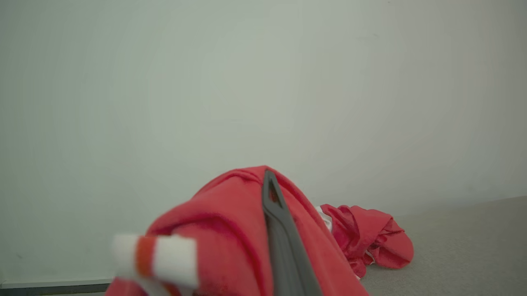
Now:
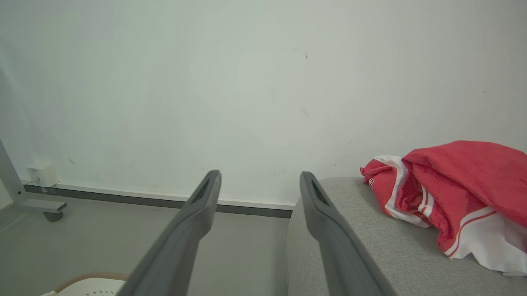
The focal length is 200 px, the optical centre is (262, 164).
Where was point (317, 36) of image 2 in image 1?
[250, 108]
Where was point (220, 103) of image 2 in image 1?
[173, 176]
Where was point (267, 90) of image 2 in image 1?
[215, 158]
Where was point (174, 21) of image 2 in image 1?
[120, 111]
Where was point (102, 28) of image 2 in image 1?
[51, 124]
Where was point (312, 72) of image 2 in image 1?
[252, 138]
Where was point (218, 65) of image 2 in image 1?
[166, 143]
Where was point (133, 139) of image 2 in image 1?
[87, 223]
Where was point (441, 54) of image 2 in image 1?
[357, 107]
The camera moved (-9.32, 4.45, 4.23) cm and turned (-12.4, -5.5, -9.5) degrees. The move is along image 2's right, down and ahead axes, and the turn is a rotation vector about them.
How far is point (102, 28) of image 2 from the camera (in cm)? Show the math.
Match in image 1: (51, 124)
Lens distortion: too large to triangulate
Depth ~ 57.2 cm
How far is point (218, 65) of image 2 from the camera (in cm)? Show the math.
Match in image 1: (166, 143)
Lens distortion: small
Corrected for the turn = (166, 143) rotated by (12.4, 5.5, 9.5) degrees = (192, 85)
Parallax in x = 192 - 218 = -26 px
Pixels from centre = 192 - 262 = -70 px
Depth = (focal length * move right - pixels from centre * move ahead) / parallax = (200 * (-9.32) - (-70) * 4.23) / (-26) = (-1864 - (-296.1)) / (-26) = -1567.9 / (-26) = 60.3 cm
